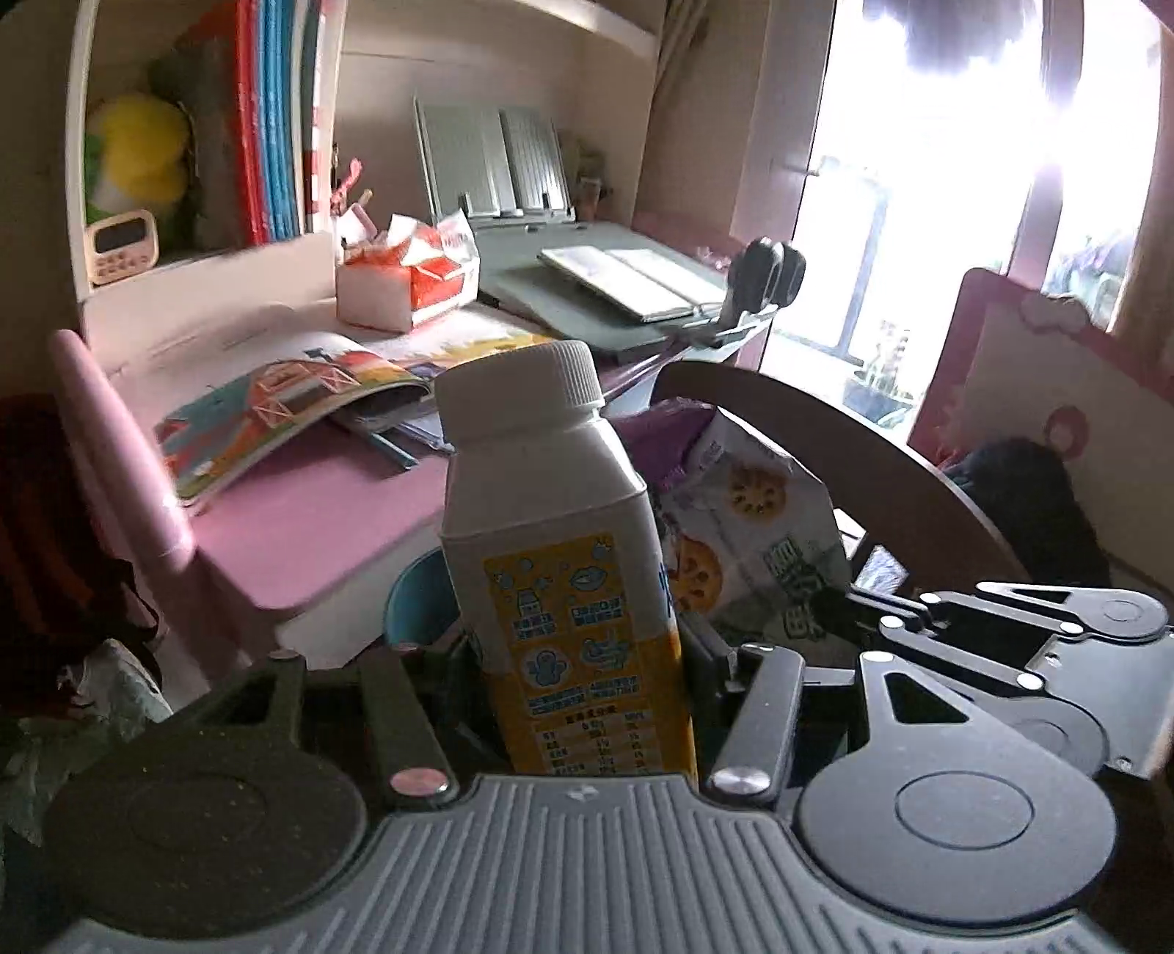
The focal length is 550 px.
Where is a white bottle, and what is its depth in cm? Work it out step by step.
Pixel: (548, 534)
Edge pixels: (457, 595), (660, 550)
Apparent span = sqrt((660 - 457)^2 + (595 - 550)^2) = 208 px
Actual span: about 4.0 cm
Depth = focal length * actual span / apparent span = 550 * 4.0 / 208 = 10.6 cm
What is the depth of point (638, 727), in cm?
10.5
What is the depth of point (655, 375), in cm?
55.0
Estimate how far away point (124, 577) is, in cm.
50.6
